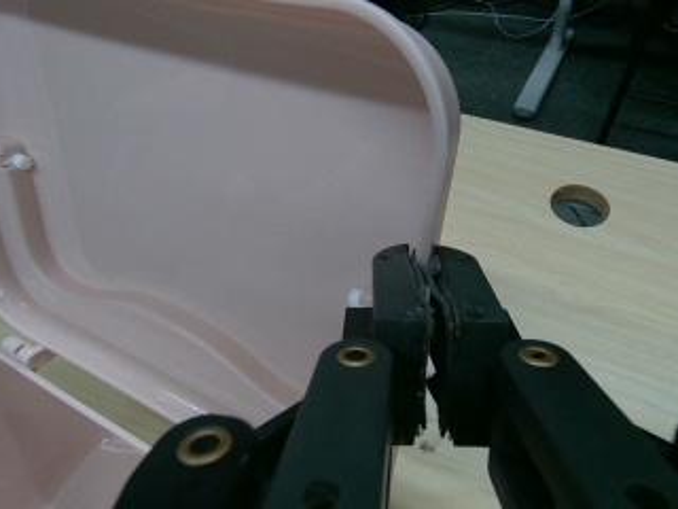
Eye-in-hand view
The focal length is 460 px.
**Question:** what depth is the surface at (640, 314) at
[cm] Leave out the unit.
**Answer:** 31

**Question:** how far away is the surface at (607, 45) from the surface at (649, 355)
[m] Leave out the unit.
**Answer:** 1.61

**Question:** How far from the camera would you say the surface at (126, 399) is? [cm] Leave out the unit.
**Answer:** 34

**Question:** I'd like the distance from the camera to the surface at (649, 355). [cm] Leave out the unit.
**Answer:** 30

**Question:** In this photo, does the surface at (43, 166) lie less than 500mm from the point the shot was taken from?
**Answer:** Yes.

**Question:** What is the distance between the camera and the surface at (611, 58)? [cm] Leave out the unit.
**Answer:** 147

